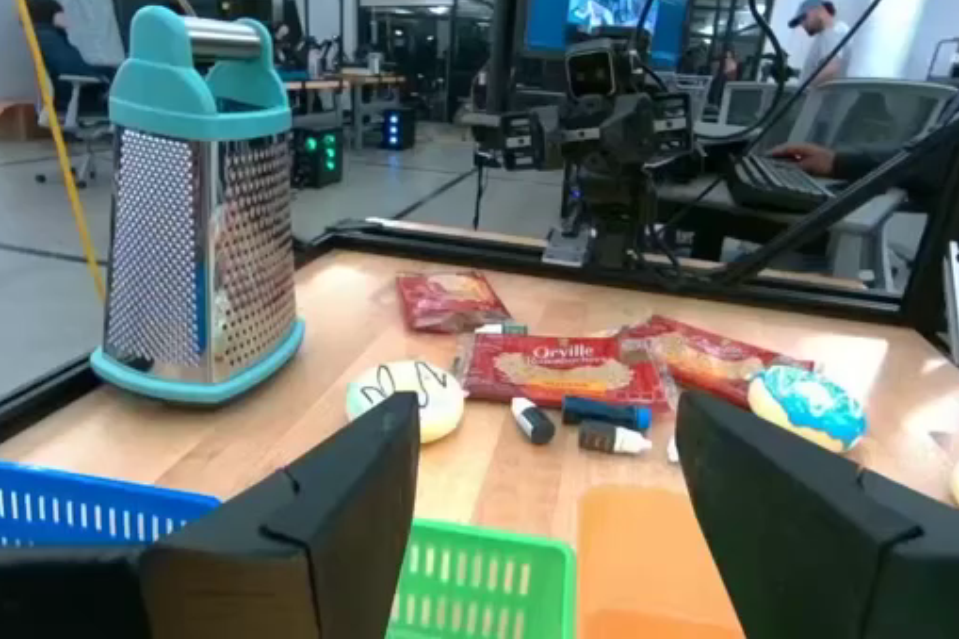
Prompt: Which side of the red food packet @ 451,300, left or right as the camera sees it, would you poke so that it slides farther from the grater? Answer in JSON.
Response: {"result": "left"}

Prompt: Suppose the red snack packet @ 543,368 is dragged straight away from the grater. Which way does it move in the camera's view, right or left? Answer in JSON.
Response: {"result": "right"}

